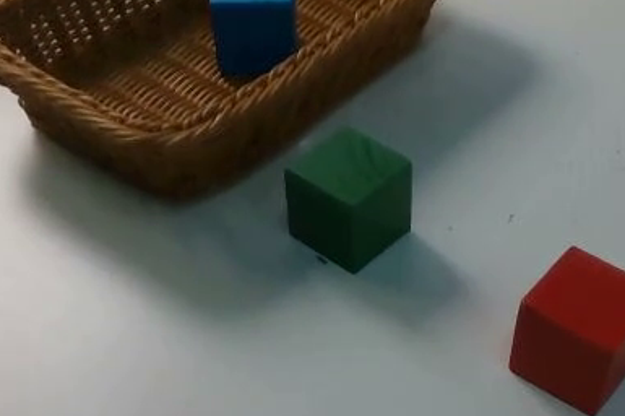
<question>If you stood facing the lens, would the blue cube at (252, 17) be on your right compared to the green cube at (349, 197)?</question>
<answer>yes</answer>
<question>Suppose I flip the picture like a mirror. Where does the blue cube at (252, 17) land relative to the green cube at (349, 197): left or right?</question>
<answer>right</answer>
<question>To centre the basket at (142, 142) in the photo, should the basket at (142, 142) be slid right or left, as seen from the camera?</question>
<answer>right</answer>
